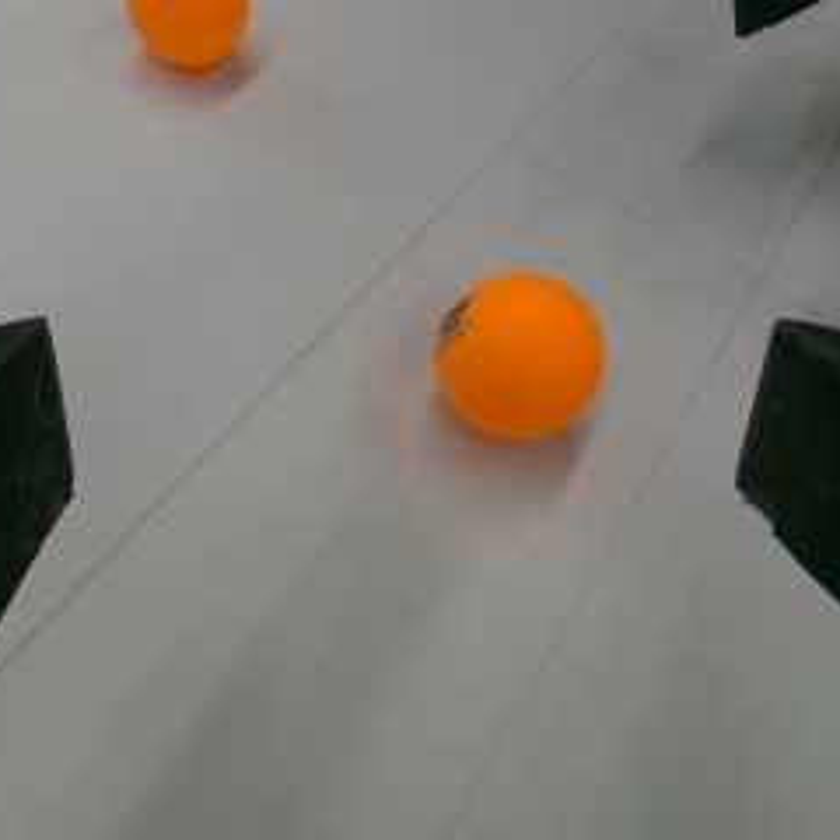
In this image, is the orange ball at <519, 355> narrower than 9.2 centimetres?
Yes.

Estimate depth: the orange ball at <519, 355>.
Close to 16.8 centimetres.

